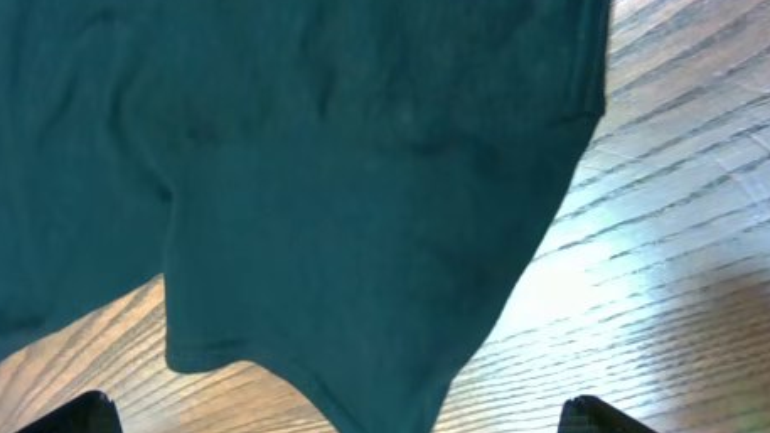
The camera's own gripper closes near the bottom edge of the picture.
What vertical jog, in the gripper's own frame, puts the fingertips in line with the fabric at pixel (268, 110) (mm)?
up 21 millimetres
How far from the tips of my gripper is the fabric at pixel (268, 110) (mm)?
~151 millimetres
